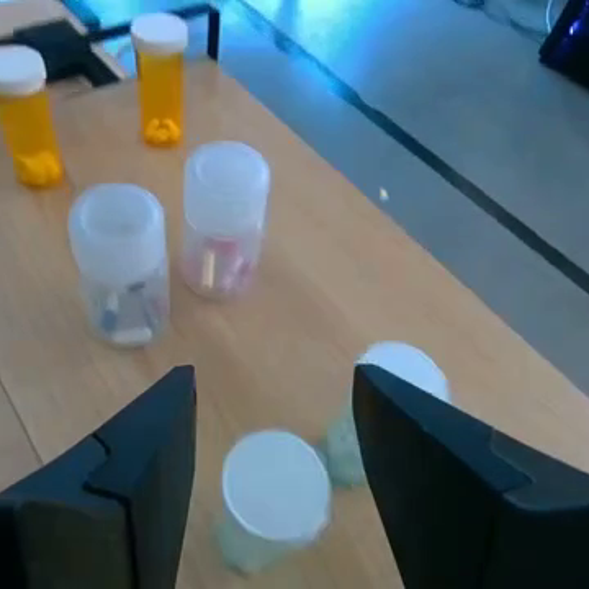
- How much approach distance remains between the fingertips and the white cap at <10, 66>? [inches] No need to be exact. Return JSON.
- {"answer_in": 6}
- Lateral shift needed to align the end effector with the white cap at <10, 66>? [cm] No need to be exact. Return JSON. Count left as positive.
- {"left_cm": 10}
